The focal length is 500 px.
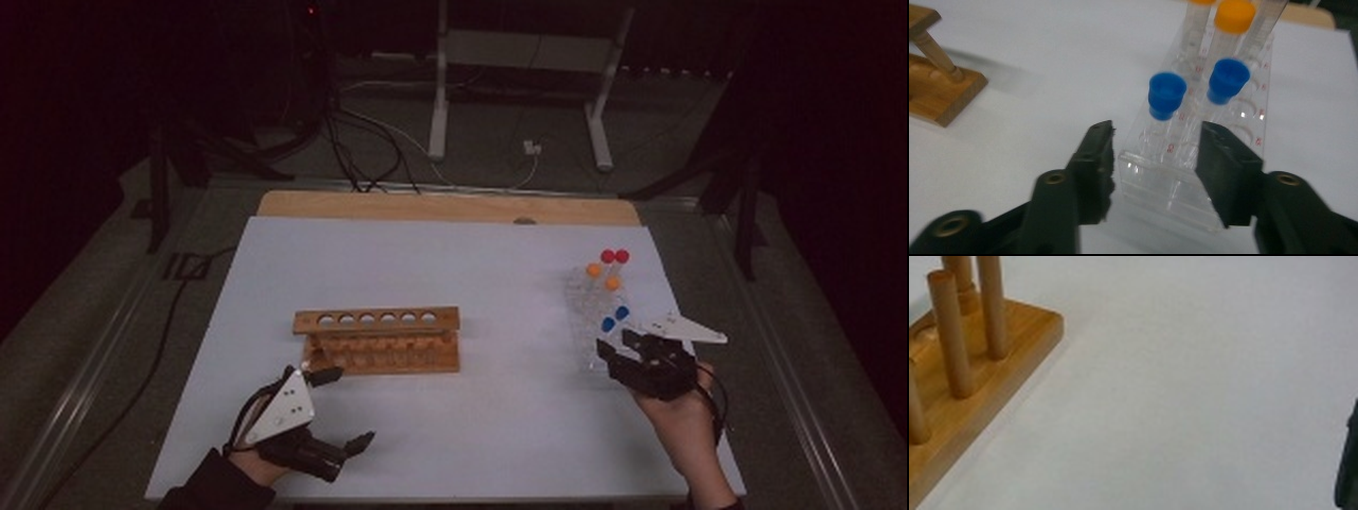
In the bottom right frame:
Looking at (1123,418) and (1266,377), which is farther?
(1266,377)

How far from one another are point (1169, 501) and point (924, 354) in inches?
5.18

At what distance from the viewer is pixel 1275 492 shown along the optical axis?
204mm

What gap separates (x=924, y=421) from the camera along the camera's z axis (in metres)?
0.183

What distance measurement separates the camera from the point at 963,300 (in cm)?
25.0

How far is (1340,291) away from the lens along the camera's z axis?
319mm

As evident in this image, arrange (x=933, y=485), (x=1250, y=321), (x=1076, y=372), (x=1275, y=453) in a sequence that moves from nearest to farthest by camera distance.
(x=933, y=485) < (x=1275, y=453) < (x=1076, y=372) < (x=1250, y=321)

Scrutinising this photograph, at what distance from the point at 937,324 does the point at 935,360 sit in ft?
0.157

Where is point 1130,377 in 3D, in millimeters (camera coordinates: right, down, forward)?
(-3, -3, 250)

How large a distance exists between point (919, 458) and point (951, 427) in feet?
0.062

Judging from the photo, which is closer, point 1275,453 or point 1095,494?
point 1095,494

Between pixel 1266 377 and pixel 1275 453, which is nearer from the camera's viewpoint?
pixel 1275 453

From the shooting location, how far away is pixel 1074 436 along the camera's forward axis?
21.7 centimetres

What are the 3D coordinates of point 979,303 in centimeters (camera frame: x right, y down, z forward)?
(-8.3, -4.3, 26.1)

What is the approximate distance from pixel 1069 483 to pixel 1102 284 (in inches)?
6.03

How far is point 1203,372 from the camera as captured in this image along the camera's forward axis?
10.09 inches

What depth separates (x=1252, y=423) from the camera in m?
0.232

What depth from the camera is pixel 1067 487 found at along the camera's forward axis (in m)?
0.197

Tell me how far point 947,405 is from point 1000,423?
0.087ft

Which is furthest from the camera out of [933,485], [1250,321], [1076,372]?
[1250,321]

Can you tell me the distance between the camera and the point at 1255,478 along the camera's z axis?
0.208m

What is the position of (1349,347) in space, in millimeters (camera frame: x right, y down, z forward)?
(107, -18, 278)

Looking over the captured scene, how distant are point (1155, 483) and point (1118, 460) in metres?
0.018
